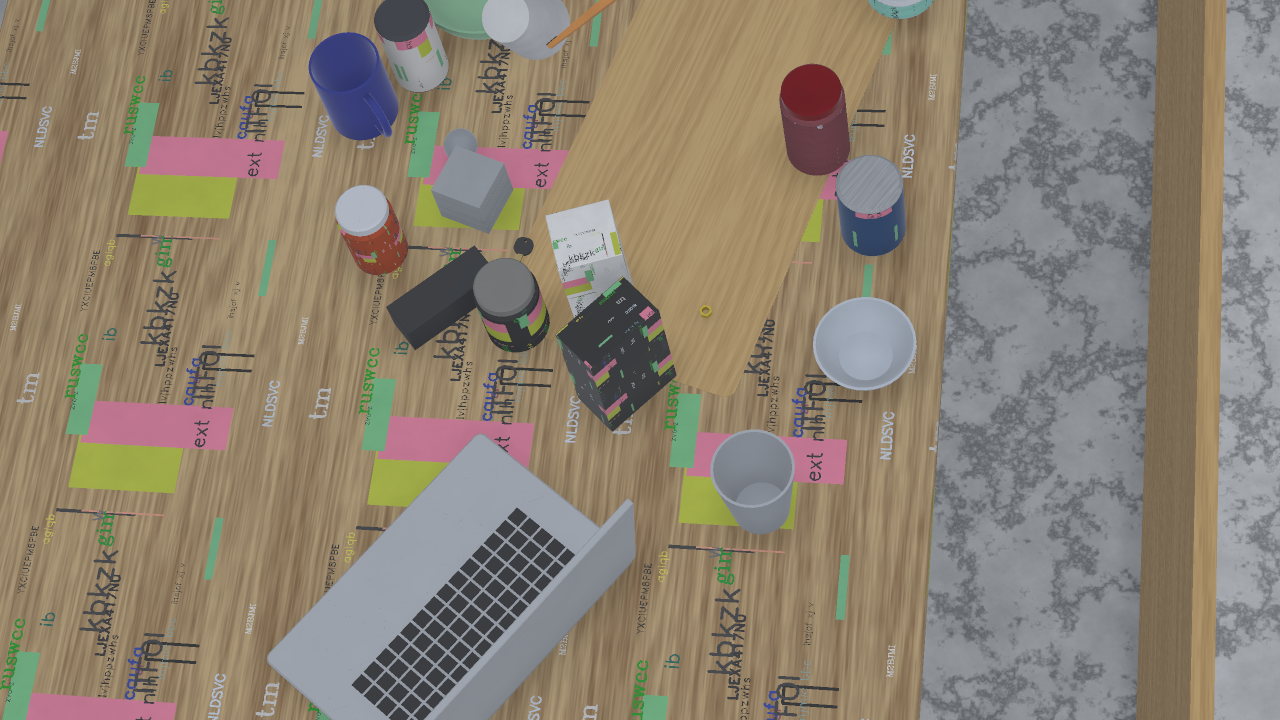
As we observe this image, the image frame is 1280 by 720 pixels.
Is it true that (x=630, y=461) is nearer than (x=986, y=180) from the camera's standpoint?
Yes

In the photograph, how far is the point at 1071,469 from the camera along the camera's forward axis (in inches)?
134.37

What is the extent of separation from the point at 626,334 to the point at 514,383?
0.227m

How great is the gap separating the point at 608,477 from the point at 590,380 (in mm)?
138

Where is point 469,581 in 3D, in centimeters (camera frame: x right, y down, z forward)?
(-18.5, 24.0, 273.8)

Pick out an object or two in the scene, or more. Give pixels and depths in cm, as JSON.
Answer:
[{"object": "jar", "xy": [814, 119], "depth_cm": 279.2}, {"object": "can", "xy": [871, 205], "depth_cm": 275.8}]

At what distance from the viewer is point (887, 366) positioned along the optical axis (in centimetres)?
279.1

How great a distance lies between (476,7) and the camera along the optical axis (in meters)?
3.061

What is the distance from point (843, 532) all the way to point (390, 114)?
754 millimetres

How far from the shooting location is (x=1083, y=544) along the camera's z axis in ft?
11.043

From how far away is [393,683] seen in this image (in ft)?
8.852

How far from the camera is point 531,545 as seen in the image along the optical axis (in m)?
2.745

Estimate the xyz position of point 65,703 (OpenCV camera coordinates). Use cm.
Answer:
(-62.6, 37.4, 275.0)

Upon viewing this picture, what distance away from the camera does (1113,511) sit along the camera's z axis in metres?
3.380

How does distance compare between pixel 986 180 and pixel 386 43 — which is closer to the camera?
pixel 386 43

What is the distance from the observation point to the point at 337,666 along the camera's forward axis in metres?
2.715

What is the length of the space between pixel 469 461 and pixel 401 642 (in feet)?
0.718

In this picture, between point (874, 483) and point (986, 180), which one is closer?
point (874, 483)
